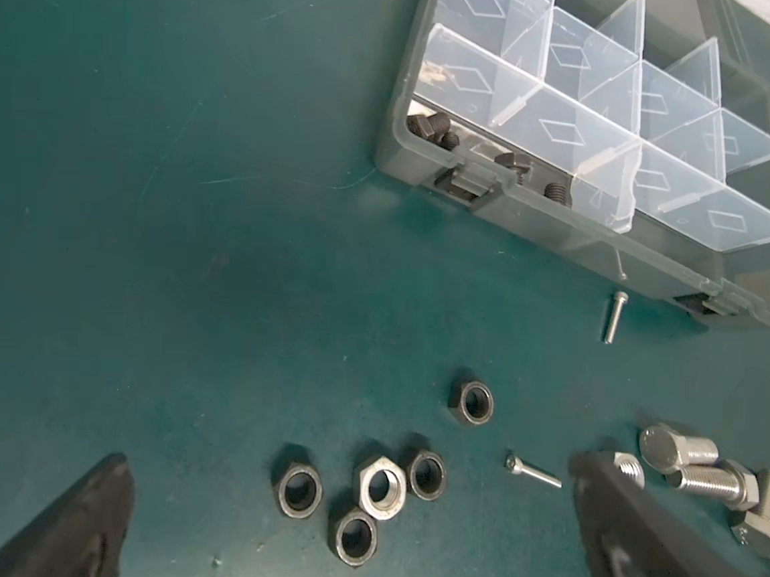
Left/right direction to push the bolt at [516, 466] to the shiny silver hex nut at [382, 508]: left.
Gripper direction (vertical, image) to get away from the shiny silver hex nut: up.
